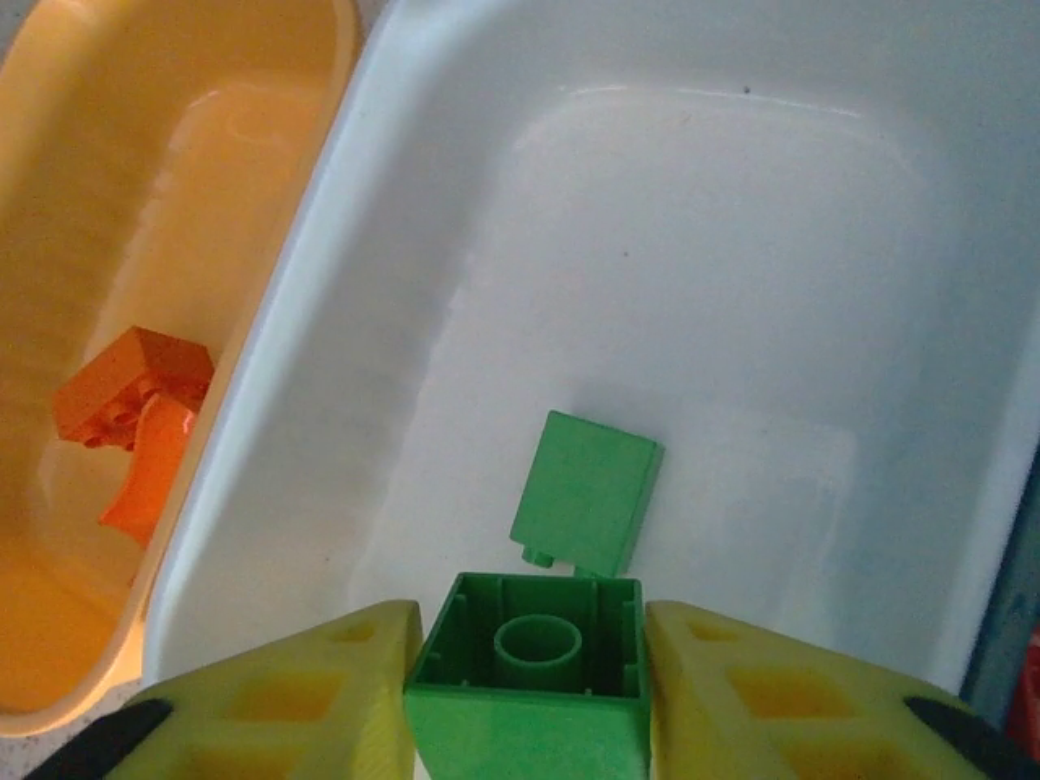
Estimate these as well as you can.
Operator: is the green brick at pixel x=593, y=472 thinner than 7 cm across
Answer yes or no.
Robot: Yes
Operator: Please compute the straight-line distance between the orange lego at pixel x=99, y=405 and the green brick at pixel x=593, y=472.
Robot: 17.9 cm
